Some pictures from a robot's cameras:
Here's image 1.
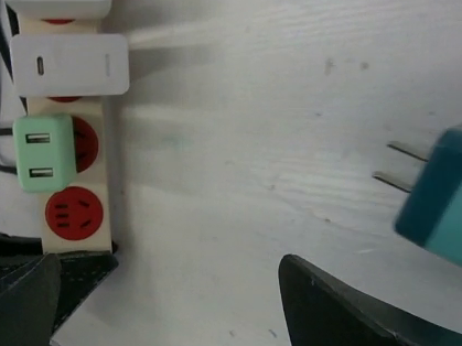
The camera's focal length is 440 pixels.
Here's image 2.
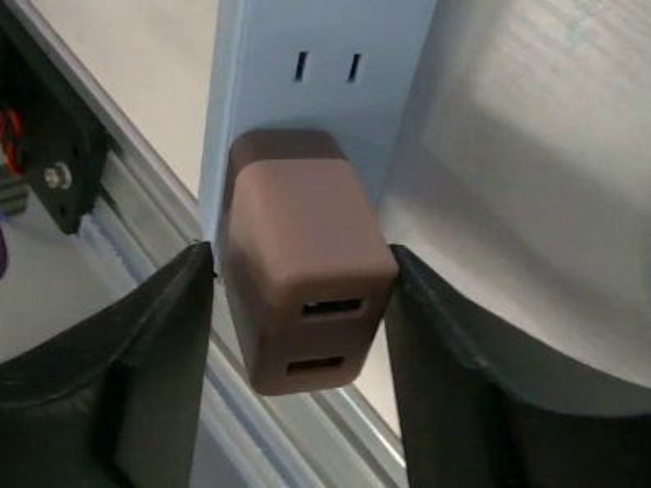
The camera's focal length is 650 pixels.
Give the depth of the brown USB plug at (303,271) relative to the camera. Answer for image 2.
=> Approx. 11.7 centimetres
